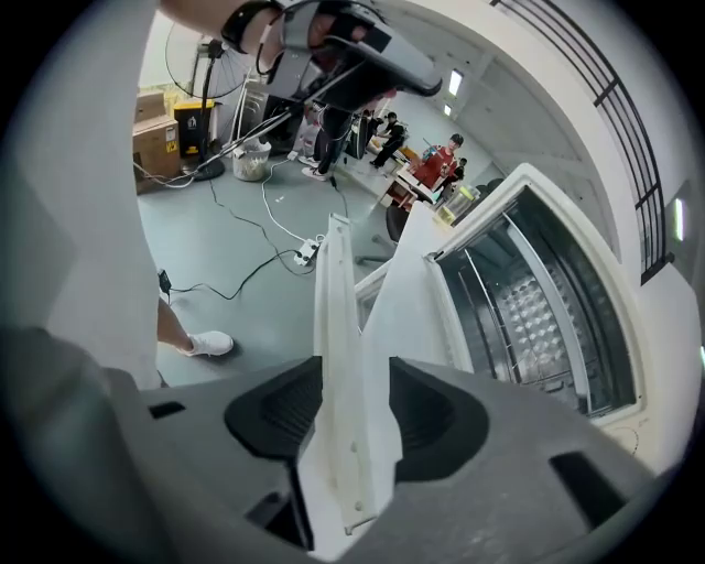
**Question:** If I'm looking through this camera, how far away is point (409, 197)? [centimetres]
**Answer:** 205.4

**Question:** what depth is point (448, 268) at
[centimetres]
**Answer:** 33.0

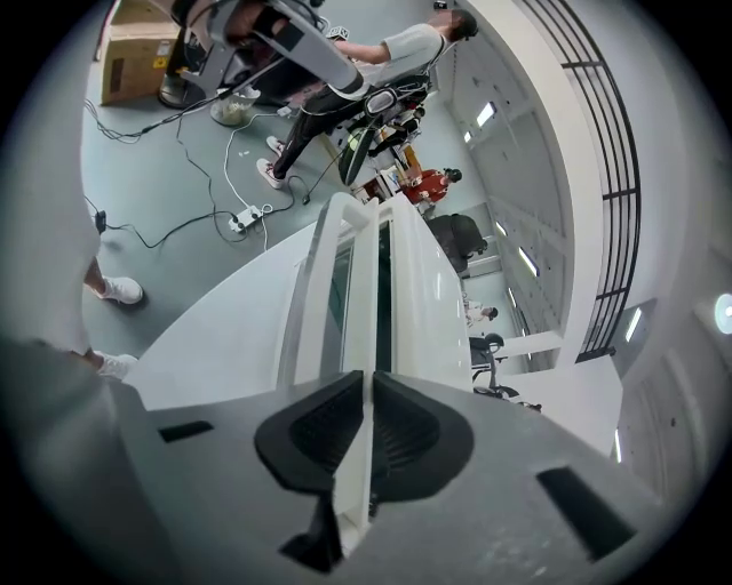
**Question:** If I'm looking through this camera, how far away is point (257, 144)? [centimetres]
**Answer:** 107.5

**Question:** what depth is point (229, 154) at
[centimetres]
**Answer:** 87.4

